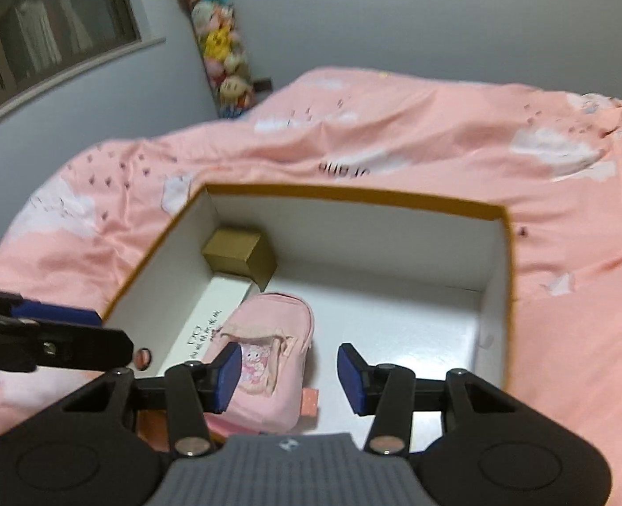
**What distance is pixel column 280, row 133 from the camera at in mm? Roughly is fine. Don't use digits.**
five hundred sixty-six millimetres

**Depth reading at pixel column 24, row 280 in mm? Roughly is fine. Don't use digits.**
two hundred eighty-five millimetres

**What is the distance between the camera and pixel column 538, row 258 in mm? Roughly is fine. Don't use digits.**
three hundred fifteen millimetres

